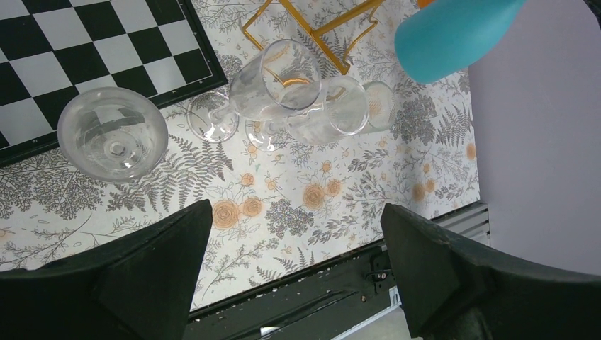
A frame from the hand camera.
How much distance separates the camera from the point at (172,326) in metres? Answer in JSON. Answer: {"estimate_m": 0.107}
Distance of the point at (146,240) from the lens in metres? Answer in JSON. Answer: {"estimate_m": 0.093}
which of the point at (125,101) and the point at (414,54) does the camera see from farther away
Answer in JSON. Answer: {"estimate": "point at (414,54)"}
